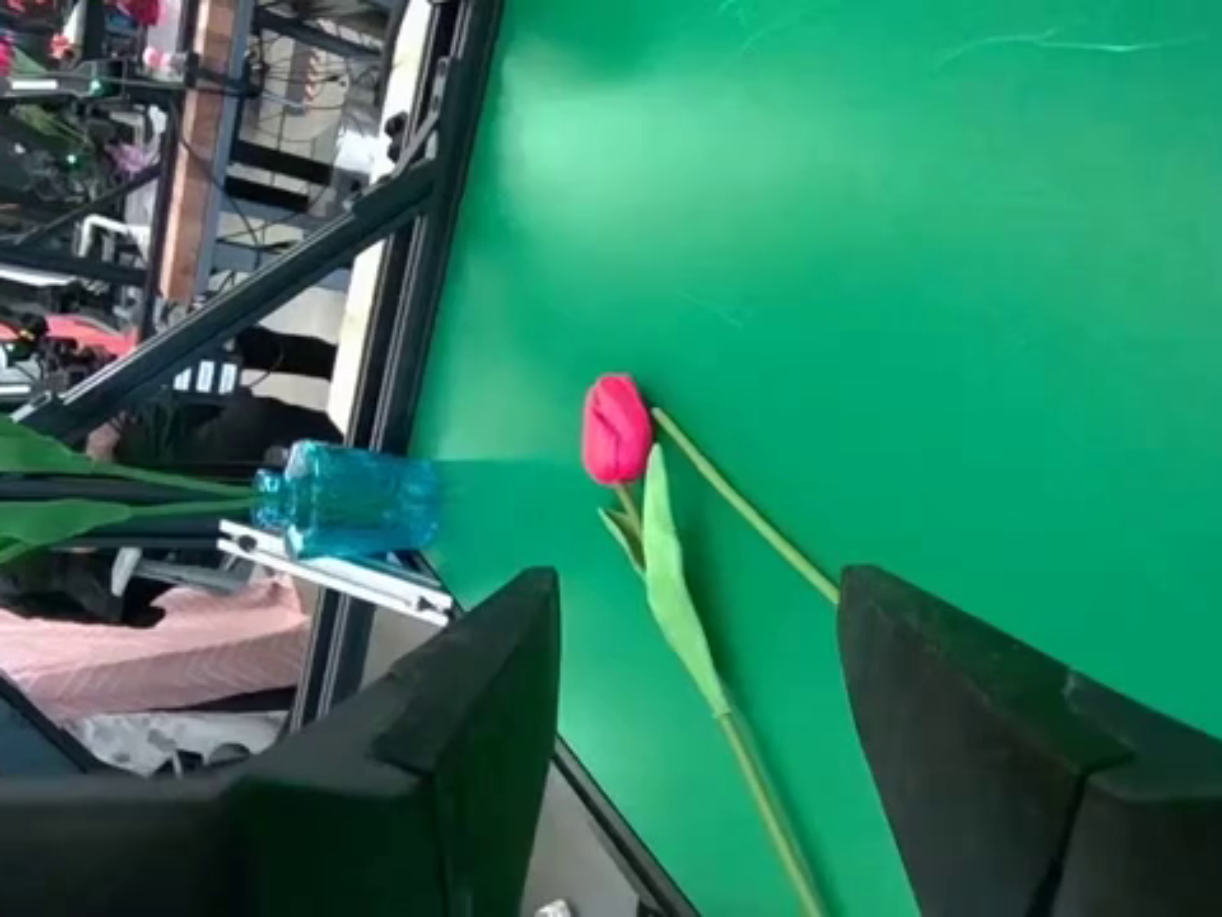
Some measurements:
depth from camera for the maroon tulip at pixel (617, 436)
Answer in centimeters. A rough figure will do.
33 centimeters

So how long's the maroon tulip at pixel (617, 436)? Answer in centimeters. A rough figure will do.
4 centimeters

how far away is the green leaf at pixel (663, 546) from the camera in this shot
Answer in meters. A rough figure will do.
0.31 meters

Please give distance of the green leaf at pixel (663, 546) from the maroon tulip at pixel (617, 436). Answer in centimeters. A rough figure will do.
5 centimeters

